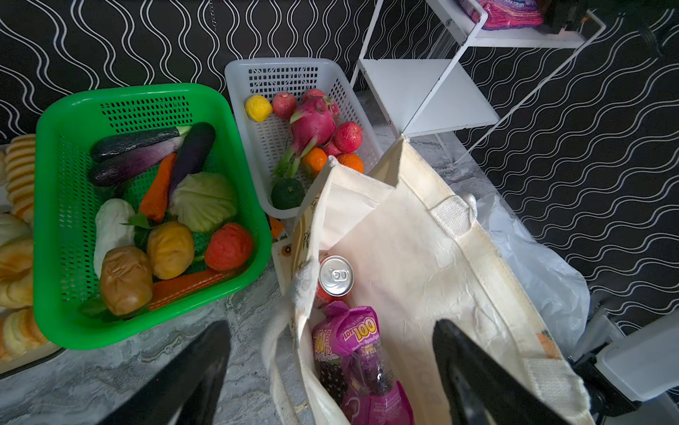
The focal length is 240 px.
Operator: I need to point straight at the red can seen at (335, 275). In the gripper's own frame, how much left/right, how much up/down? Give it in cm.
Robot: Aligning the claw with the red can seen at (335, 275) in gripper coordinates takes 0.6 cm right and 16.0 cm down.
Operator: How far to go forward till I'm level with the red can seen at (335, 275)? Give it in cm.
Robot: The red can seen at (335, 275): 20.1 cm.
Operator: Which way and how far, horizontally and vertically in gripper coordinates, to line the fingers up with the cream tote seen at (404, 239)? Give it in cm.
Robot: To line the gripper up with the cream tote seen at (404, 239) in its own frame, it should move 9.4 cm right and 9.1 cm down.
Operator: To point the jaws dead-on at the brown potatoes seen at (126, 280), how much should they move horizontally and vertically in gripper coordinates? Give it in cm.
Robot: To center the brown potatoes seen at (126, 280) on the tool axis, the gripper moves 26.1 cm left and 13.5 cm down.
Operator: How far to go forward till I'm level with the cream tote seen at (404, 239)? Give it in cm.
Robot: The cream tote seen at (404, 239): 18.7 cm.
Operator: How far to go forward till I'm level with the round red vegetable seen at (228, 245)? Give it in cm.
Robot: The round red vegetable seen at (228, 245): 22.7 cm.
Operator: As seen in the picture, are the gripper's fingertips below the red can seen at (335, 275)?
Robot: Yes.
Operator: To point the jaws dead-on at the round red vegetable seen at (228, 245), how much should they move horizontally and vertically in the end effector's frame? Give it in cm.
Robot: Move the gripper 15.2 cm left and 12.8 cm down.
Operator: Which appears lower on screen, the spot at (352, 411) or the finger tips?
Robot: The spot at (352, 411) is lower in the 2D image.
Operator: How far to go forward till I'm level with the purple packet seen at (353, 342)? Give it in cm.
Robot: The purple packet seen at (353, 342): 13.2 cm.
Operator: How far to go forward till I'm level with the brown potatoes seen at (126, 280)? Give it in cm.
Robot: The brown potatoes seen at (126, 280): 16.8 cm.
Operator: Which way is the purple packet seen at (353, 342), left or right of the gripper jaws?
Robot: Right!
